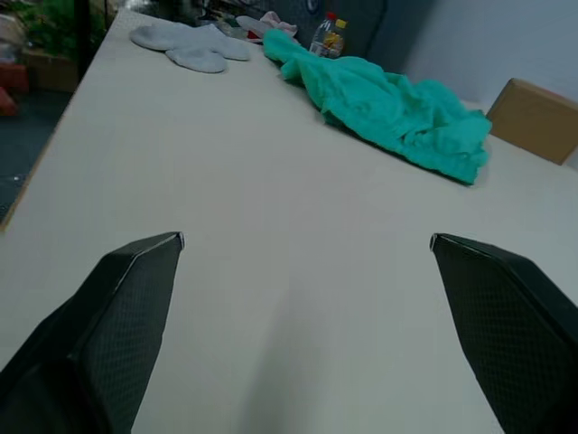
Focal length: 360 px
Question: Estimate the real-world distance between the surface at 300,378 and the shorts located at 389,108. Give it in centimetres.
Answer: 37.8 cm

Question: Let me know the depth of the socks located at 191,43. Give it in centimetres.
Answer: 50.4 cm

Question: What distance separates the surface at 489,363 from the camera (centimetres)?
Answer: 7.3 cm

